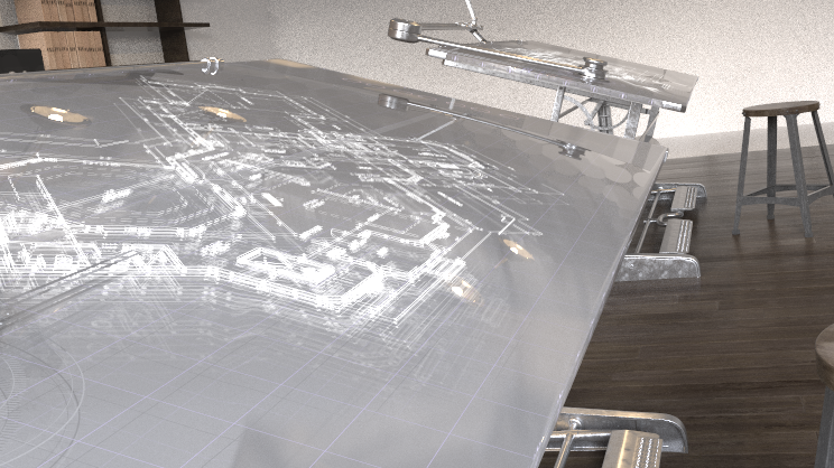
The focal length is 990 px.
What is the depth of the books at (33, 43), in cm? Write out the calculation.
Edge pixels: (19, 46), (55, 46)
Physical size ~ 20.9 cm
Size in the image = 55 - 19 = 36 px
Distance from the camera = focal length * physical size / size in the image = 990 * 20.9 / 36 = 574.8 cm
